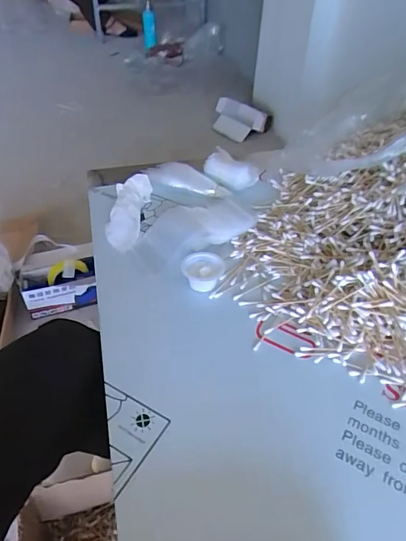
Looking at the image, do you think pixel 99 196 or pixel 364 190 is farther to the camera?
pixel 99 196

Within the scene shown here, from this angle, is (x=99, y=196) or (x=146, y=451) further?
(x=99, y=196)

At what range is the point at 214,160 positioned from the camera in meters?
0.692

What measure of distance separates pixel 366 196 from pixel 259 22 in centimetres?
185.3

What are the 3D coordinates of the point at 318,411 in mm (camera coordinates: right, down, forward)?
(114, 139, 419)

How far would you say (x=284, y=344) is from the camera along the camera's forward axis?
47.8 centimetres

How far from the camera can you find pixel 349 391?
1.426 ft

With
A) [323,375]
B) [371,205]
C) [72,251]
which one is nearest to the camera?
[323,375]

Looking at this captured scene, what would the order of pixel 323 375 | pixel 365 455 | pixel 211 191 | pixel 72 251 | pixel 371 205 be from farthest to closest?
1. pixel 72 251
2. pixel 211 191
3. pixel 371 205
4. pixel 323 375
5. pixel 365 455

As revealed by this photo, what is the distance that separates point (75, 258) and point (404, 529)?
0.937 m

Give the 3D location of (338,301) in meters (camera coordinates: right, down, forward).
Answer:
(0.154, 0.035, 0.481)

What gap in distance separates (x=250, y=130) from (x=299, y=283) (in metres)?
1.393

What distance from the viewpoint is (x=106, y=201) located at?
2.312ft

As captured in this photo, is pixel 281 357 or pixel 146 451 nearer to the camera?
pixel 146 451

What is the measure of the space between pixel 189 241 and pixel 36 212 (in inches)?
38.61

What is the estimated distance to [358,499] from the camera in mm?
363

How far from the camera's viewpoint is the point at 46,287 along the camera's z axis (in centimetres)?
104.6

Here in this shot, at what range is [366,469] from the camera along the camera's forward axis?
1.248 feet

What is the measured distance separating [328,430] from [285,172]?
0.430 metres

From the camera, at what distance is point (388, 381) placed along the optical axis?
0.443m

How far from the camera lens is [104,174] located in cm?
76.8

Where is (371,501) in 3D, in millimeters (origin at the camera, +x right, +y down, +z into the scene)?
(143, 197, 361)

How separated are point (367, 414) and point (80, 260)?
0.834 metres
